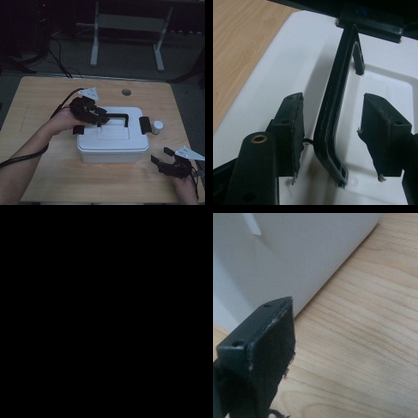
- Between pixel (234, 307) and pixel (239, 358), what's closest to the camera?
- Should be pixel (239, 358).
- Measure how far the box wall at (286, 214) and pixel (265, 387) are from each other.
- Around 9.2 centimeters.
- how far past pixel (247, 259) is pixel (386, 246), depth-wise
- About 7.4 centimeters.
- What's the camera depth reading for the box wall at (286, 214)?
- It's 13.4 centimeters away.
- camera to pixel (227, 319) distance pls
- About 14.1 centimeters from the camera.
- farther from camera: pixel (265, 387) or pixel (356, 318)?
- Pixel (356, 318), by depth.
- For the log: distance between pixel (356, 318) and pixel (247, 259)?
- Close to 7.3 centimeters.
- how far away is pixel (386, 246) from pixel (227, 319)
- It's about 13.2 centimeters.
